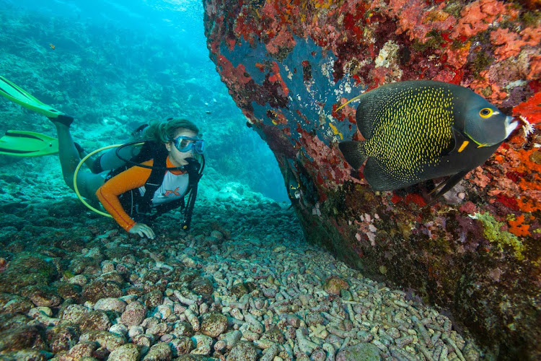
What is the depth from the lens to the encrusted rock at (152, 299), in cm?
74.8
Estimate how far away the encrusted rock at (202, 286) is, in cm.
83.8
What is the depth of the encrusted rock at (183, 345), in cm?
59.7
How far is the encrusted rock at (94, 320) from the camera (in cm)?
62.8
